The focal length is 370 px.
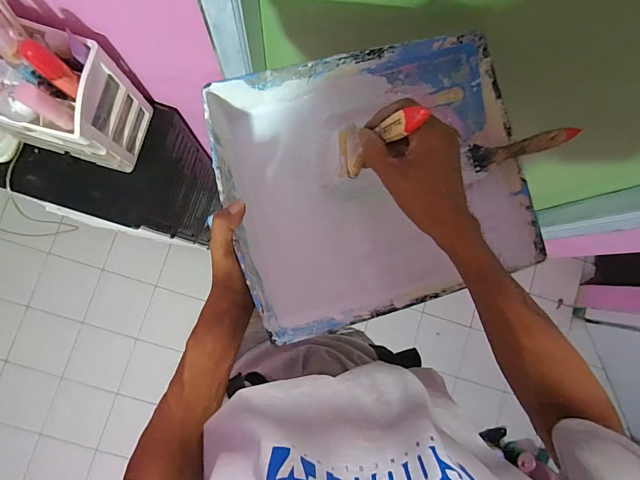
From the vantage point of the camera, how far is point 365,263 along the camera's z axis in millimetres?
448

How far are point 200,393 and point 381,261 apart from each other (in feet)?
0.805

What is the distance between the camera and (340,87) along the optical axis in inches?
17.66

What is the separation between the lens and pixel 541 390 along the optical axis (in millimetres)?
345

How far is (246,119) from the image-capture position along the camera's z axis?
456 millimetres

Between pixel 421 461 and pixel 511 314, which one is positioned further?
pixel 511 314

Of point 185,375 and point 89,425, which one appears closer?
point 185,375

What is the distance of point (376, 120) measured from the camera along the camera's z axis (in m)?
0.350

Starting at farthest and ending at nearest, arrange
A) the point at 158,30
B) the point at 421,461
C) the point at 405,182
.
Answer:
the point at 158,30 → the point at 405,182 → the point at 421,461

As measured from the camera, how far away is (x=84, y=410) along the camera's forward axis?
206.0 centimetres

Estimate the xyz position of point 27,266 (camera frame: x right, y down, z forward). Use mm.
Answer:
(-1613, 147, 2046)

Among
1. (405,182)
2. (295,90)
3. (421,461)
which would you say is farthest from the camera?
(295,90)

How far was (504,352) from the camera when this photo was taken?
1.193ft

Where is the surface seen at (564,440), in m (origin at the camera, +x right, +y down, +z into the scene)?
(0.200, 0.164, 0.303)

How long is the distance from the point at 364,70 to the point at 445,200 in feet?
0.734

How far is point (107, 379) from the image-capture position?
6.831ft

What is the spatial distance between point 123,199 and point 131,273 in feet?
4.205

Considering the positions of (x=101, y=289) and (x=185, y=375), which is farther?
(x=101, y=289)

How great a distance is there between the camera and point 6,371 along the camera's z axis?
2.031m

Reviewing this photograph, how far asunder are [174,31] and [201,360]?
1.324 metres

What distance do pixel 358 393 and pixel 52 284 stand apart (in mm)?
2285

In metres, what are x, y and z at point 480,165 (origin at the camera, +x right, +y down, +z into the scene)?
(0.194, -0.090, 0.449)

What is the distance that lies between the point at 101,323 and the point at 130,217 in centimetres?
142.3
